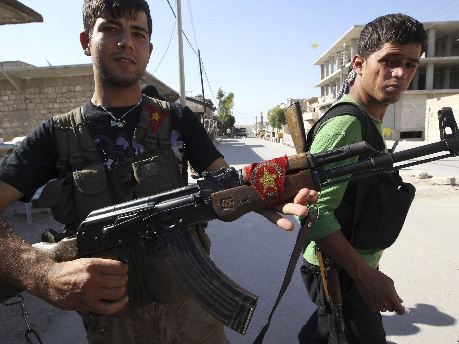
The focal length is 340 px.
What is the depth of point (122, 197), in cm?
95.9
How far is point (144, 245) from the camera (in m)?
0.921
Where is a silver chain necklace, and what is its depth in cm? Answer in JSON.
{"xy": [119, 119], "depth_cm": 98.1}
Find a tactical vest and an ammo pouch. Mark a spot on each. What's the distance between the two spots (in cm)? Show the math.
Tactical vest: at (118, 188), depth ≈ 95.2 cm
Ammo pouch: at (374, 210), depth ≈ 94.5 cm
Gap in the image plane ≈ 71.9 cm
Depth gap = 95.2 − 94.5 = 0.7 cm
Straight-line distance = √(gap in the image plane² + depth gap²) = √(71.9² + 0.7²) = 71.9 cm
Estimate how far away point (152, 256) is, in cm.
95.4
